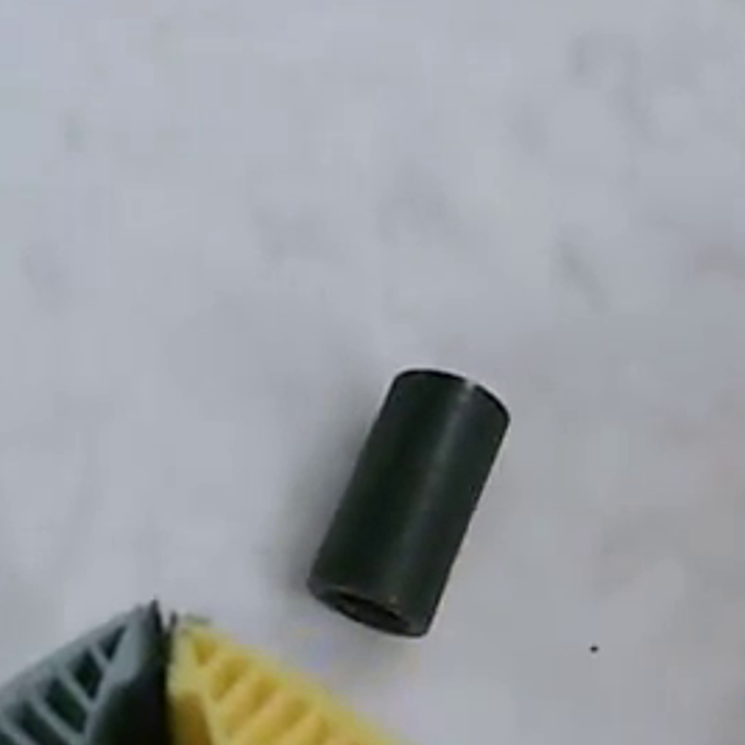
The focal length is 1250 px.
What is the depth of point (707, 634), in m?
0.167
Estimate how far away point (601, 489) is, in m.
0.175
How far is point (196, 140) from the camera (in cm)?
19.8
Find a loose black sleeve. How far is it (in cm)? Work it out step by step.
Location: (411, 500)
Edge pixels: (360, 624), (457, 374)
Apparent size = √((457 − 360)² + (624 − 374)²) = 268 px
Physical size ≈ 3.5 cm
Depth = focal length × physical size ÷ apparent size = 1250 × 3.5 ÷ 268 = 16.3 cm
